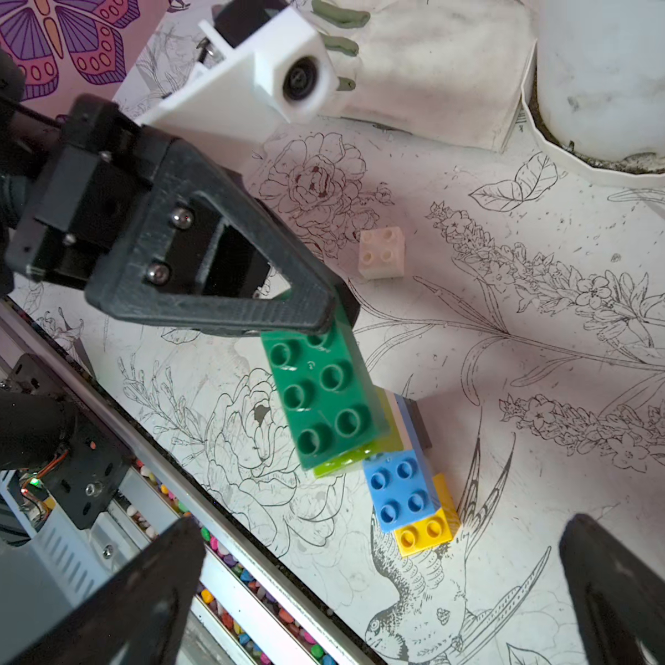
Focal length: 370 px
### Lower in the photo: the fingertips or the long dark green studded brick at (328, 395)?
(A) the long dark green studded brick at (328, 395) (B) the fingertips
B

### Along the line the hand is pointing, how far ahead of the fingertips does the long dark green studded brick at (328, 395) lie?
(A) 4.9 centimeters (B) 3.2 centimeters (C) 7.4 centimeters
A

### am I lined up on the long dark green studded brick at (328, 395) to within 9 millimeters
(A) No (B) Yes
A

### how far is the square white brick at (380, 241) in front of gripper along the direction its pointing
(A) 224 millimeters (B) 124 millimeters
A

